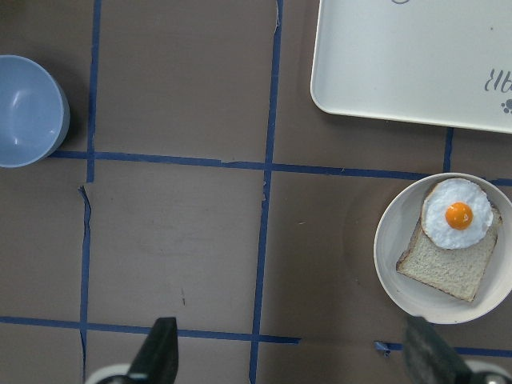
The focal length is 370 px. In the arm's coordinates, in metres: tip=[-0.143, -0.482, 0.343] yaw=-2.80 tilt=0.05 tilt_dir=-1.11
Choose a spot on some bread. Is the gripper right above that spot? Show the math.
Bread: at (454, 271)
Going straight down, the gripper lands at: (269, 221)
Error right in the picture: about 0.244 m
Error up in the picture: about -0.067 m
Picture right, in the arm's axes = (cos(yaw), sin(yaw)) = (cos(-2.80), sin(-2.80)) = (-0.942, -0.335)
Picture up, in the arm's axes = (-sin(yaw), cos(yaw)) = (0.335, -0.942)
Move = error right * picture right + error up * picture up = 0.244 * (-0.942, -0.335) + (-0.067) * (0.335, -0.942) = (-0.252, -0.019) m
Goal = tip + move = (-0.143, -0.482) + (-0.252, -0.019) = (-0.395, -0.501) m
Distance to move = sqrt((-0.252)^2 + (-0.019)^2) = 0.253 m
Lined up (within 0.02 m)? 0.253 >= 0.02, so no
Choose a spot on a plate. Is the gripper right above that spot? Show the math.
Plate: at (418, 299)
Going straight down, the gripper lands at: (269, 221)
Error right in the picture: about 0.202 m
Error up in the picture: about -0.108 m
Picture right, in the arm's axes = (cos(yaw), sin(yaw)) = (cos(-2.80), sin(-2.80)) = (-0.942, -0.335)
Picture up, in the arm's axes = (-sin(yaw), cos(yaw)) = (0.335, -0.942)
Move = error right * picture right + error up * picture up = 0.202 * (-0.942, -0.335) + (-0.108) * (0.335, -0.942) = (-0.226, 0.034) m
Goal = tip + move = (-0.143, -0.482) + (-0.226, 0.034) = (-0.369, -0.448) m
Distance to move = sqrt((-0.226)^2 + 0.034^2) = 0.229 m
Lined up (within 0.02 m)? 0.229 >= 0.02, so no
